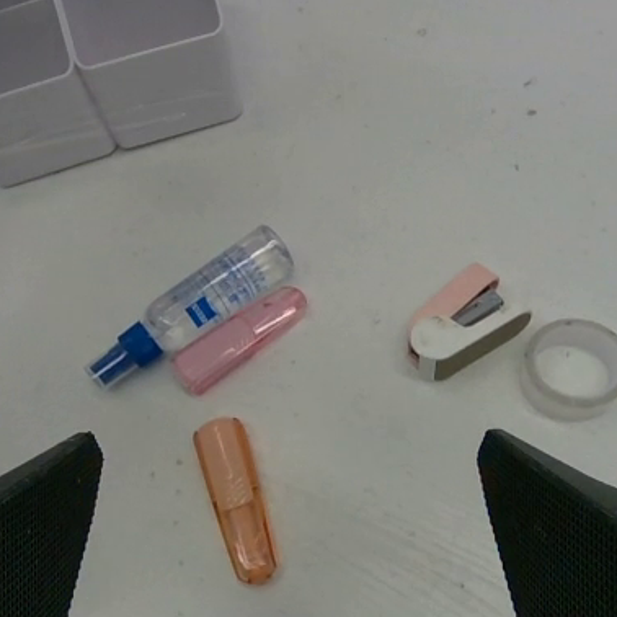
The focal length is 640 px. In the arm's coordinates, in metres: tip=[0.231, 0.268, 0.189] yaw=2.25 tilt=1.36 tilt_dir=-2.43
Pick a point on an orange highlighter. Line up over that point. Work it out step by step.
Orange highlighter: at (235, 500)
Going straight down, the gripper lands at: (354, 568)
Gap right in the picture ≈ -0.056 m
Gap up in the picture ≈ 0.032 m
Picture right, in the arm's axes = (cos(yaw), sin(yaw)) = (cos(2.25), sin(2.25)) = (-0.628, 0.778)
Picture up, in the arm's axes = (-sin(yaw), cos(yaw)) = (-0.778, -0.628)
Move = gap right × picture right + gap up × picture up = -0.056 × (-0.628, 0.778) + 0.032 × (-0.778, -0.628) = (0.010, -0.064) m
Goal = tip + move = (0.231, 0.268) + (0.010, -0.064) = (0.241, 0.204) m
Length of the move = √(0.010² + (-0.064)²) = 0.065 m
Lined up already (within 0.02 m)? 0.065 ≥ 0.02, so no
